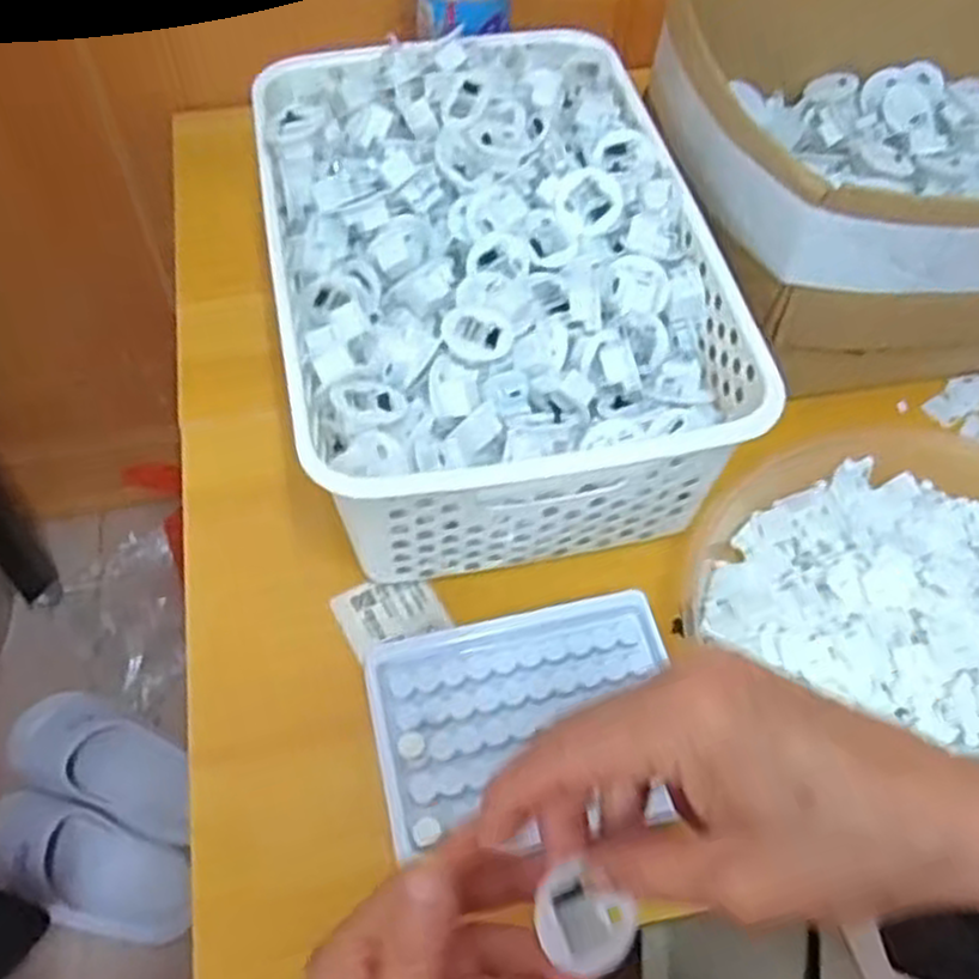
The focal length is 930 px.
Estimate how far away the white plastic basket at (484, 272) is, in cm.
49.5
